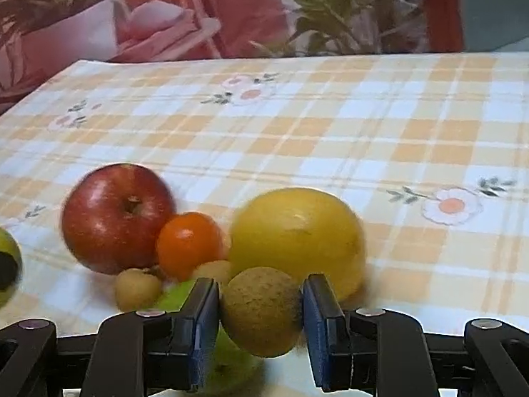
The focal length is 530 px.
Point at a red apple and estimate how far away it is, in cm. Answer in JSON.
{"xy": [116, 211], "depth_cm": 26.7}
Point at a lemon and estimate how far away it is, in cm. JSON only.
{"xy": [294, 230], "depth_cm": 20.8}
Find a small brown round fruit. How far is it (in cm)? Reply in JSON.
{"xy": [263, 298], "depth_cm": 13.0}
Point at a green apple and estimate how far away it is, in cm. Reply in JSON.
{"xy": [231, 365], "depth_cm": 19.4}
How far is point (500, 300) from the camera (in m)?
0.205
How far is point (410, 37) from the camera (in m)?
0.962
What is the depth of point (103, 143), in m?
0.451
